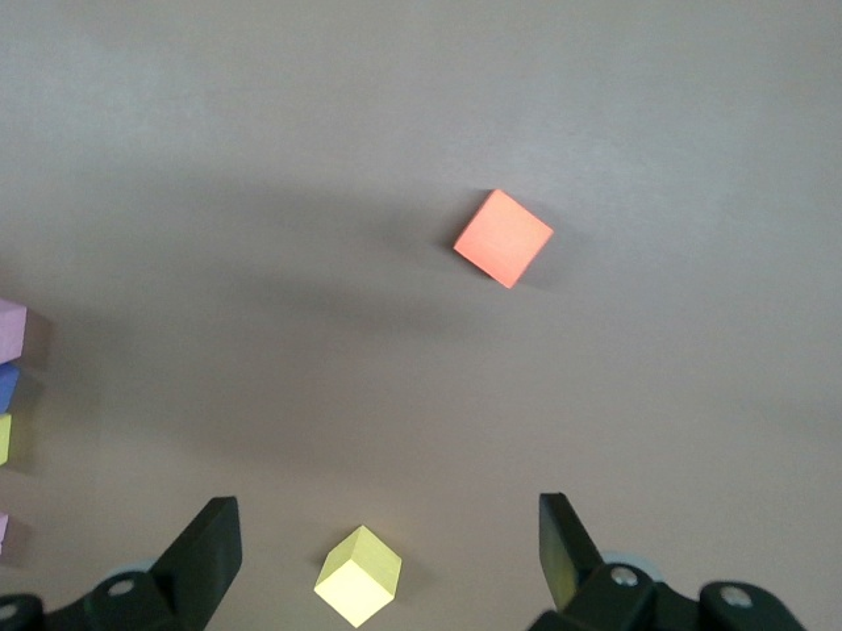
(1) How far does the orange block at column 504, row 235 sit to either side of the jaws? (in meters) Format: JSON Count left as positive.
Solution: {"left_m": -0.081}
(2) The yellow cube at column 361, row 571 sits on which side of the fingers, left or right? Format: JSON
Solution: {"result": "left"}
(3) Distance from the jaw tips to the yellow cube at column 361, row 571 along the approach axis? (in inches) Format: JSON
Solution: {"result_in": 13.1}
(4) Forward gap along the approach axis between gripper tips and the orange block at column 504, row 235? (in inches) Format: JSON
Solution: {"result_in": 10.9}
